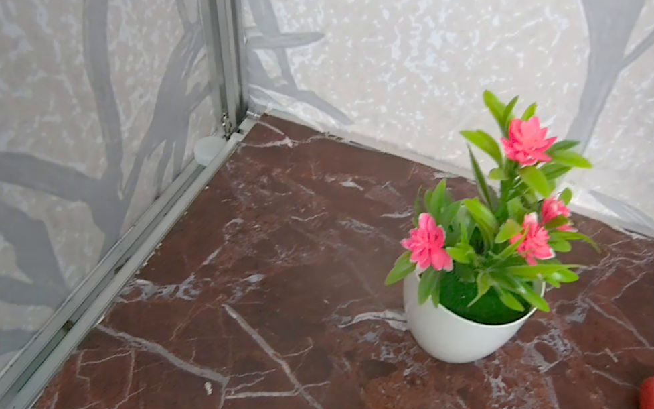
What's the camera depth reading for pixel (430, 267), in inches? Use a full sentence. Answer: In camera coordinates, pixel (430, 267) has a depth of 10.2 in.
What's the camera depth reading for pixel (45, 5), in inches? Use a full sentence. Answer: In camera coordinates, pixel (45, 5) has a depth of 13.0 in.
What's the camera depth reading for pixel (310, 285), in inches? Use a full sentence. Answer: In camera coordinates, pixel (310, 285) has a depth of 15.1 in.
